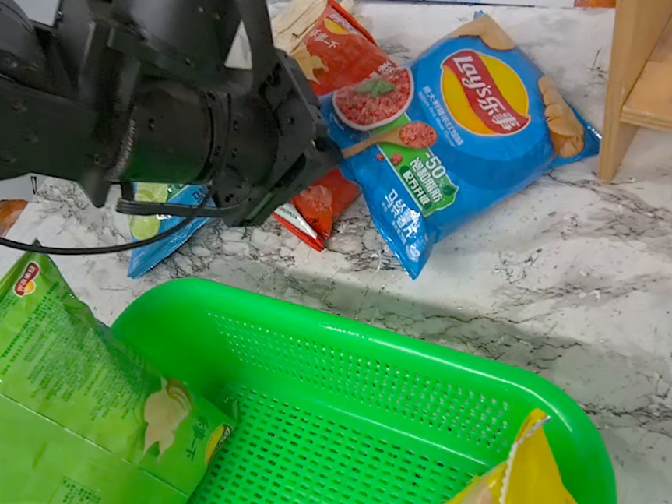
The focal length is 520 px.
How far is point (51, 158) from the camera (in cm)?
22.3
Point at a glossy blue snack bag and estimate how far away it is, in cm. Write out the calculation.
Pixel: (475, 124)
Edge pixels: (364, 191), (540, 72)
Size in the image = sqrt((540 - 364)^2 + (191 - 72)^2) = 212 px
Physical size: about 17.7 cm
Distance = focal length * physical size / size in the image = 520 * 17.7 / 212 = 43.4 cm
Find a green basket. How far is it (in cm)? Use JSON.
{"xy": [371, 419], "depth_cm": 41.7}
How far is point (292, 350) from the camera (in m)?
0.403
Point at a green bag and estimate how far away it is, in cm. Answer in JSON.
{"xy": [44, 432], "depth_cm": 32.1}
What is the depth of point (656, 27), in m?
0.384
